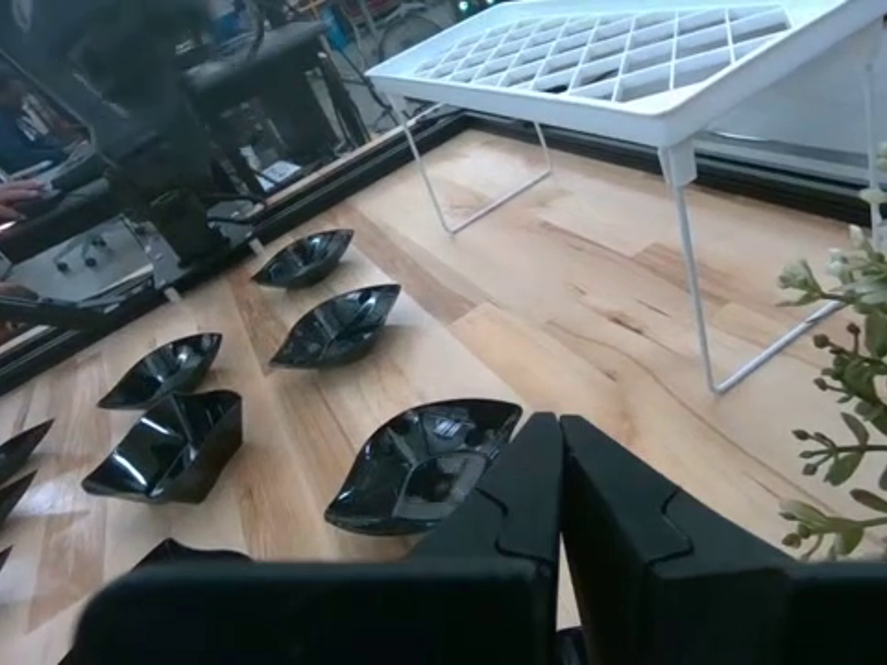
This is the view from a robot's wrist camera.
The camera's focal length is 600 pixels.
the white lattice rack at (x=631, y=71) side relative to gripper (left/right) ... right
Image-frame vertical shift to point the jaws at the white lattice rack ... up
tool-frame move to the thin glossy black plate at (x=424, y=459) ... 5.1 cm to the left, 11.3 cm down and 17.1 cm forward
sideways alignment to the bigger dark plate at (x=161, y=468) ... 24.6 cm to the left
